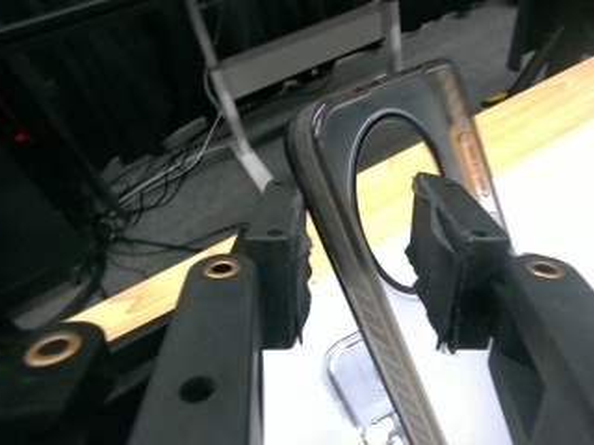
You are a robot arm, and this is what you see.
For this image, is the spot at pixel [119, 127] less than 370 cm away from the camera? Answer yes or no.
Yes.
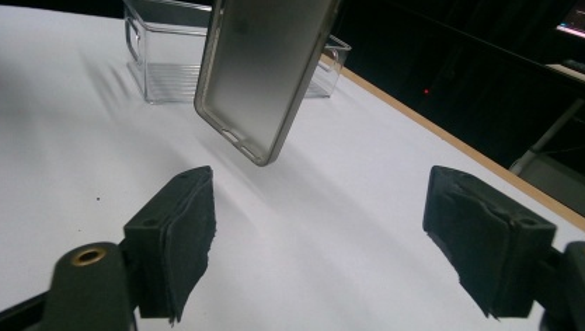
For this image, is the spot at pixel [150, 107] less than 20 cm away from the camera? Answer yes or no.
No.
